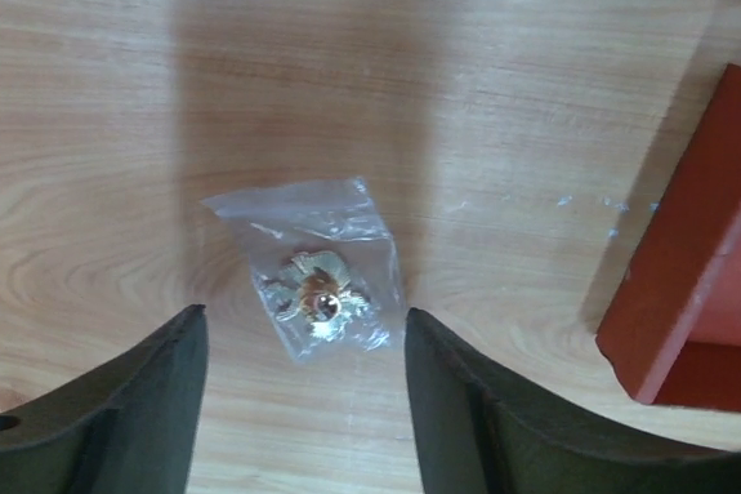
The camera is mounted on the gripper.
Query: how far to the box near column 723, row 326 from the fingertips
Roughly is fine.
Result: around 12 cm
